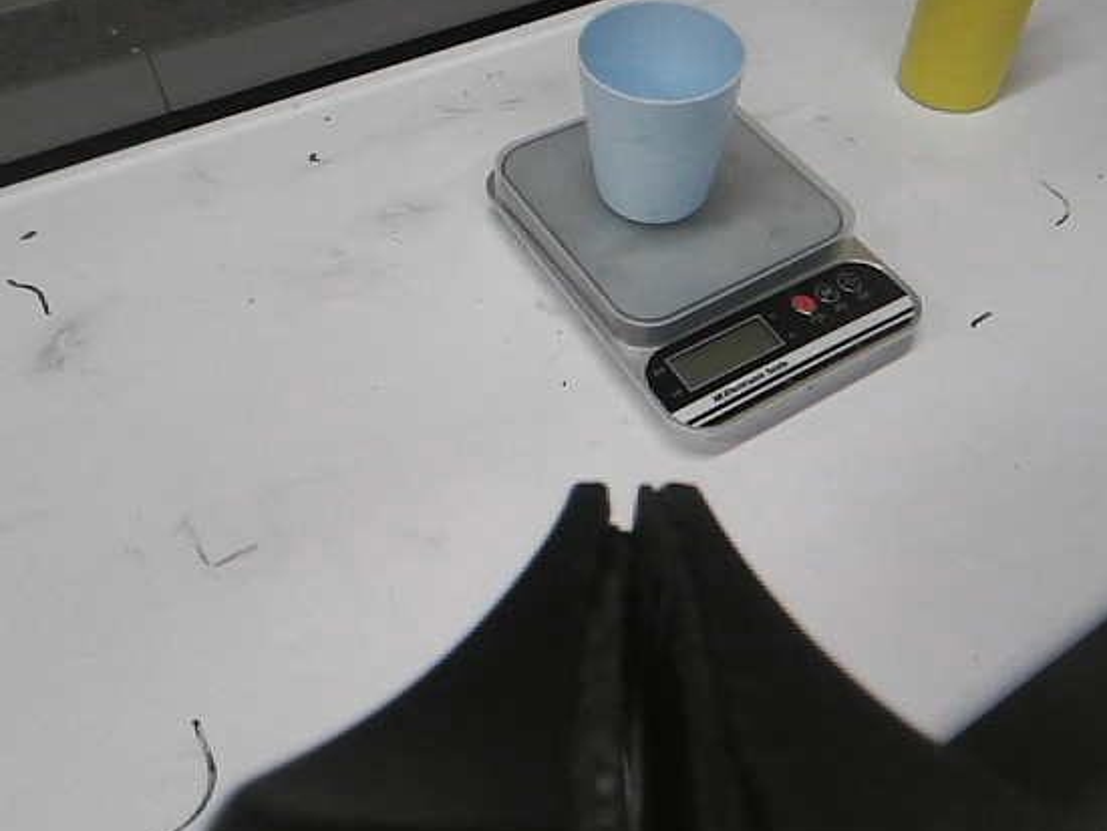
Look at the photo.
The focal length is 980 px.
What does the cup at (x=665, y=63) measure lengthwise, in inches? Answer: about 3.9 inches
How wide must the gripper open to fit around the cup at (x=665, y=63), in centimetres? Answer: about 6.3 centimetres
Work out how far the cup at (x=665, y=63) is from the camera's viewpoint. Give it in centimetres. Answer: about 46.6 centimetres
